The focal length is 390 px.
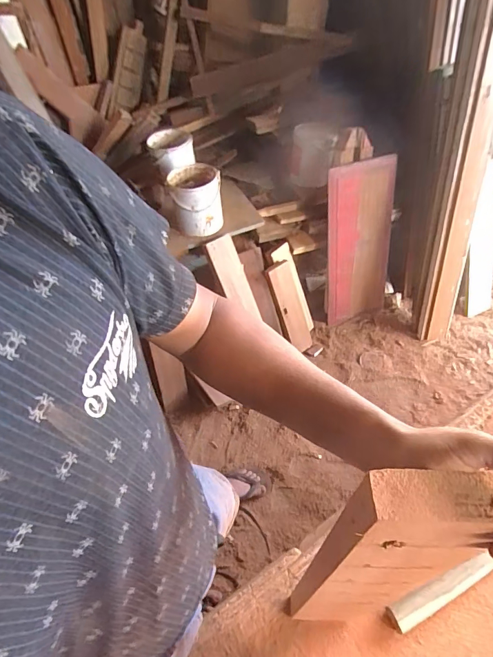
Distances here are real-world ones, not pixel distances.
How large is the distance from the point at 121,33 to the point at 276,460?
81.72 inches

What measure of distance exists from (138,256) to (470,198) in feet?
5.551

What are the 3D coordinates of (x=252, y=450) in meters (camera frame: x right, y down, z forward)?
(0.026, 0.496, 1.537)

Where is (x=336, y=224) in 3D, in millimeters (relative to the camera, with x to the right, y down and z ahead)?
(384, -436, 1661)

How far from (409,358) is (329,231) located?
71.5cm

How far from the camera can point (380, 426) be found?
12.53 inches

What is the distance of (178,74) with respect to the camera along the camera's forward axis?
2.184 metres

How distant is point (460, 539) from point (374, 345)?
1662mm

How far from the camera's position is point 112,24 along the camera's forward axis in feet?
6.111

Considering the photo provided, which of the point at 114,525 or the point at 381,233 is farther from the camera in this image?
the point at 381,233

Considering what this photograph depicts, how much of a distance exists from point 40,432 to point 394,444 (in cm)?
25.3

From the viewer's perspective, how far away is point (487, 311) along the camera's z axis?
6.496ft

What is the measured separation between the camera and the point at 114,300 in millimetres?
251

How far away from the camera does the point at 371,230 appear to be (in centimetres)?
168.7

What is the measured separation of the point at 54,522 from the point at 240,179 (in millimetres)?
1721

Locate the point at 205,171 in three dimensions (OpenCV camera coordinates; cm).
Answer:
(-14.7, -56.7, 143.9)

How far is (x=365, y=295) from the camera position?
1.886 meters

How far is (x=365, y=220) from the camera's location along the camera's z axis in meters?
1.656

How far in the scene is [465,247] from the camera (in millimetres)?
1698

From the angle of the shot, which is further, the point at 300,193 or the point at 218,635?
the point at 300,193

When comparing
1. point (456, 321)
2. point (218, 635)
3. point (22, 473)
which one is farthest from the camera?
point (456, 321)

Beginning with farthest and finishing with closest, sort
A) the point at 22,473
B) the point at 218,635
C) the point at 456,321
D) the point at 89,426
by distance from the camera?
the point at 456,321, the point at 218,635, the point at 89,426, the point at 22,473
